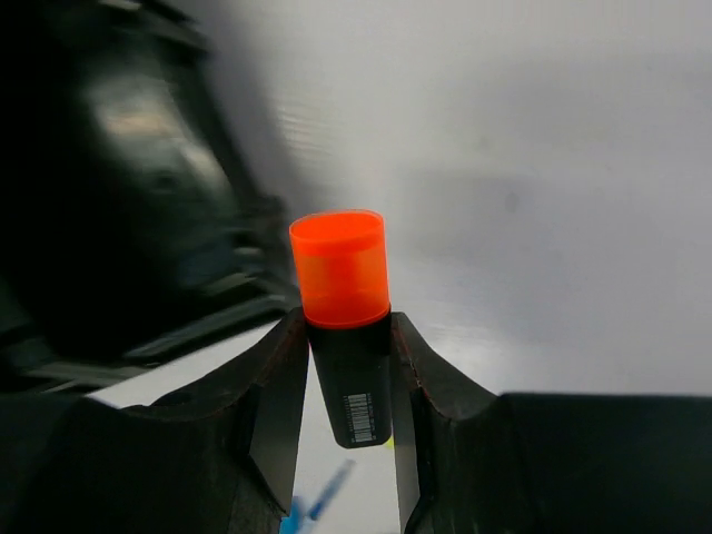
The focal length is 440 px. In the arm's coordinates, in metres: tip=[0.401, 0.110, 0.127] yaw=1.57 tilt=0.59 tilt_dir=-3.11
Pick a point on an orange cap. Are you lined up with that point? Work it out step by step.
Orange cap: pixel (338, 267)
Spot straight below the gripper: (348, 319)
Error right in the picture ≈ -0.001 m
Error up in the picture ≈ 0.025 m
Picture right, in the arm's axes = (cos(yaw), sin(yaw)) = (cos(1.57), sin(1.57)) = (0.001, 1.000)
Picture up, in the arm's axes = (-sin(yaw), cos(yaw)) = (-1.000, 0.001)
Move = error right × picture right + error up × picture up = -0.001 × (0.001, 1.000) + 0.025 × (-1.000, 0.001) = (-0.025, -0.001) m
Goal = tip + move = (0.401, 0.110) + (-0.025, -0.001) = (0.376, 0.109) m
Distance to move = √((-0.025)² + (-0.001)²) = 0.025 m
Lined up (within 0.02 m)? 0.025 ≥ 0.02, so no
